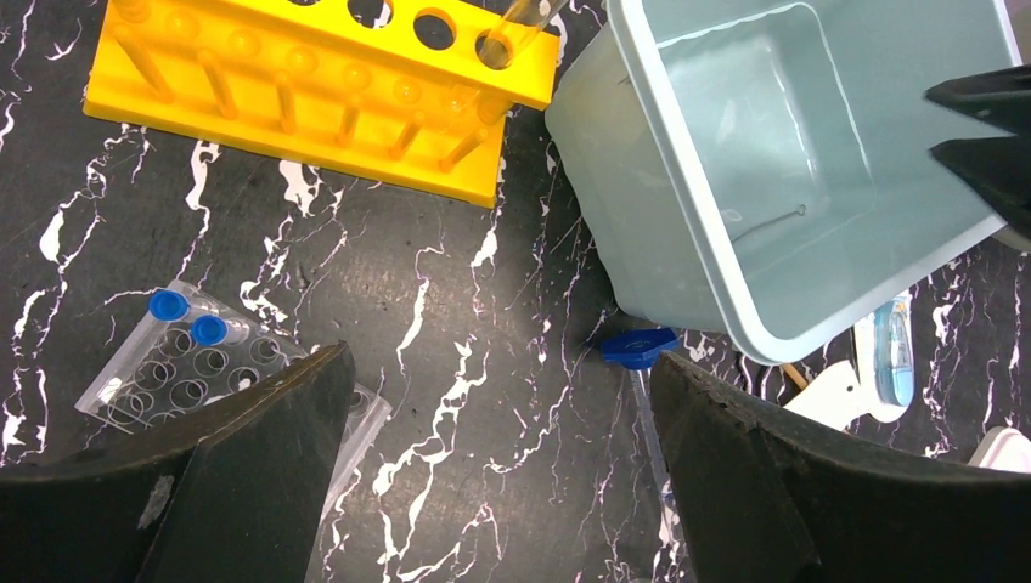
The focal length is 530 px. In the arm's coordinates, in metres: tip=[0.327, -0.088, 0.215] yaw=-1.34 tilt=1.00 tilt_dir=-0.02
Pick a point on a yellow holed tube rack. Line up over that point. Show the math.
Yellow holed tube rack: pixel (316, 85)
Where the gripper would land: (389, 348)
Gap right in the picture ≈ -0.050 m
Gap up in the picture ≈ 0.156 m
Picture right, in the arm's axes = (cos(yaw), sin(yaw)) = (cos(-1.34), sin(-1.34)) = (0.229, -0.973)
Picture up, in the arm's axes = (-sin(yaw), cos(yaw)) = (0.973, 0.229)
Move = gap right × picture right + gap up × picture up = -0.050 × (0.229, -0.973) + 0.156 × (0.973, 0.229) = (0.140, 0.084) m
New position = tip + move = (0.327, -0.088) + (0.140, 0.084) = (0.467, -0.004) m
Length of the move = √(0.140² + 0.084²) = 0.163 m
Lined up to begin with (within 0.02 m)? 0.163 ≥ 0.02, so no
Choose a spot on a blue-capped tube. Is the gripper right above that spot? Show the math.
Blue-capped tube: pixel (638, 347)
Where the gripper would land: (389, 348)
Gap right in the picture ≈ 0.160 m
Gap up in the picture ≈ 0.000 m
Picture right, in the arm's axes = (cos(yaw), sin(yaw)) = (cos(-1.34), sin(-1.34)) = (0.229, -0.973)
Picture up, in the arm's axes = (-sin(yaw), cos(yaw)) = (0.973, 0.229)
Move = gap right × picture right + gap up × picture up = 0.160 × (0.229, -0.973) + 0.000 × (0.973, 0.229) = (0.037, -0.156) m
New position = tip + move = (0.327, -0.088) + (0.037, -0.156) = (0.364, -0.244) m
Length of the move = √(0.037² + (-0.156)²) = 0.160 m
Lined up (within 0.02 m)? 0.160 ≥ 0.02, so no
